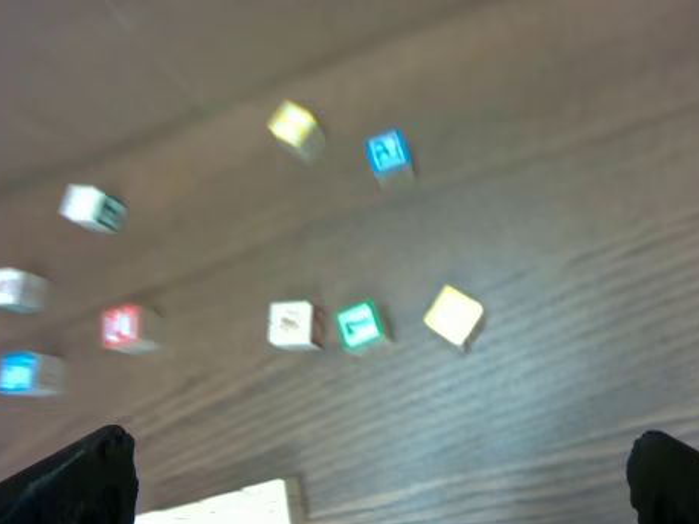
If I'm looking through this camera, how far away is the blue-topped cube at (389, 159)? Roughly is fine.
Approximately 0.39 m.

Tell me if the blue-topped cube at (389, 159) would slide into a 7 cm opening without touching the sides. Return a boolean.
True

